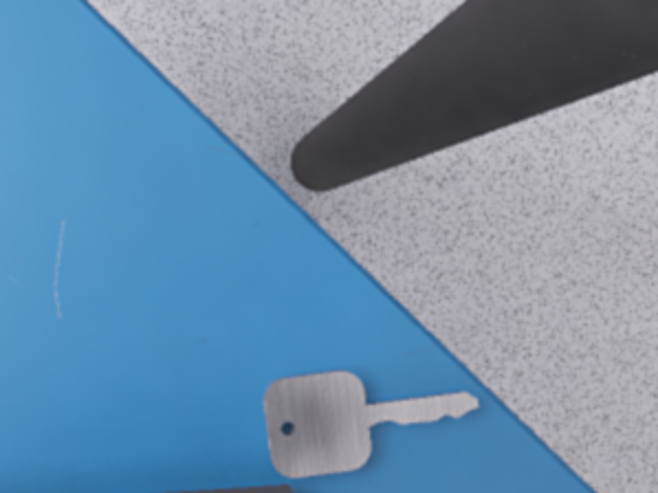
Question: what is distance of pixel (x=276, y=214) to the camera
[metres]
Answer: 0.215 metres.

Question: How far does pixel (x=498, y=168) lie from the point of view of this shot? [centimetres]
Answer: 121.1 centimetres.

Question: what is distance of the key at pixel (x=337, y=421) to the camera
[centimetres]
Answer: 21.4 centimetres.

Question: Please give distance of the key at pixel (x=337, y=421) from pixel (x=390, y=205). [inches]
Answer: 38.3 inches.

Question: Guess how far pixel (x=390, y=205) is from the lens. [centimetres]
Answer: 117.8 centimetres.

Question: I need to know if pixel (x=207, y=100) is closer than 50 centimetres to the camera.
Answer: No.

